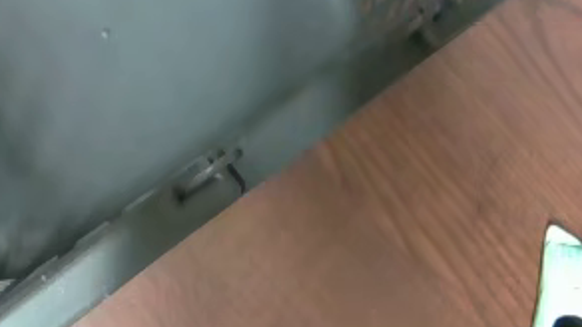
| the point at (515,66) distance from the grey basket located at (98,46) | 35 cm. |
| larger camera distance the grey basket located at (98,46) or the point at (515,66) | The point at (515,66). |
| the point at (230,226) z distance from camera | 49 cm. |
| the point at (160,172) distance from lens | 48 cm. |
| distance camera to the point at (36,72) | 46 cm. |
